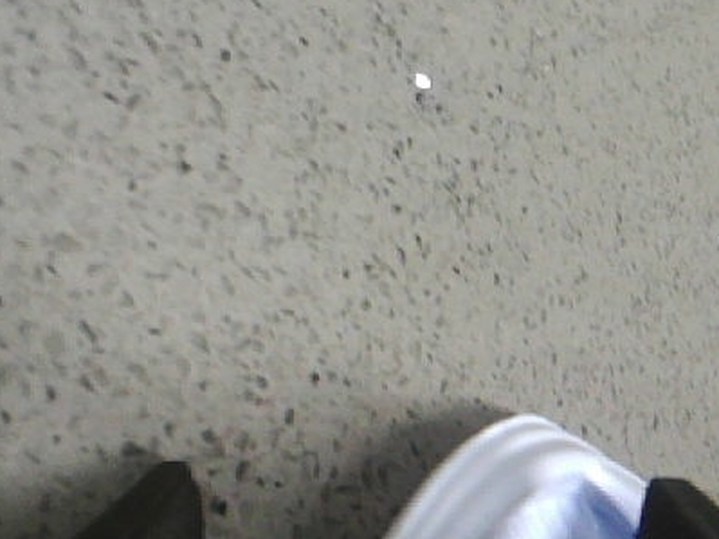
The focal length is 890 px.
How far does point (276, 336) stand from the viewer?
148 mm

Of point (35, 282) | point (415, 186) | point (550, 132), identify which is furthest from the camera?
point (550, 132)

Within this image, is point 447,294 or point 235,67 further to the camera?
point 447,294

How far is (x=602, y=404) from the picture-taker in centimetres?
20.8

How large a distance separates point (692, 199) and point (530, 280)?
83mm

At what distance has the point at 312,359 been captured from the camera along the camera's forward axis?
152mm

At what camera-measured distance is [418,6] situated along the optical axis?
18.2 centimetres

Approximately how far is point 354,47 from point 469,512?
88 millimetres

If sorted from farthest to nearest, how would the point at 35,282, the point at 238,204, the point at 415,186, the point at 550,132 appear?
the point at 550,132
the point at 415,186
the point at 238,204
the point at 35,282

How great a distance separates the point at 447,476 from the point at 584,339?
3.22 inches

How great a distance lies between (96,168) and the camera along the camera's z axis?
0.431 feet

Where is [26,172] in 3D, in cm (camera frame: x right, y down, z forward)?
(-4.5, -1.3, 12.4)

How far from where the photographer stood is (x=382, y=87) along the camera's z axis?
0.17 metres

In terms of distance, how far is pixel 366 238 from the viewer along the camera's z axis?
164mm

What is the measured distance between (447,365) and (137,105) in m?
0.08

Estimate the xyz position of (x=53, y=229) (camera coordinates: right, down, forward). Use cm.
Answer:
(-4.2, -0.5, 12.6)

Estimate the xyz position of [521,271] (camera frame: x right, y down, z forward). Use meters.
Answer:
(0.036, 0.000, 0.194)

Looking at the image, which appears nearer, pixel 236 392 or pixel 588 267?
pixel 236 392

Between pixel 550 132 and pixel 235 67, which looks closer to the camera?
pixel 235 67

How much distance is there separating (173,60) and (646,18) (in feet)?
0.51

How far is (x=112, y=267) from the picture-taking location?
131mm

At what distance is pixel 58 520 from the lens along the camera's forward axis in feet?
0.40
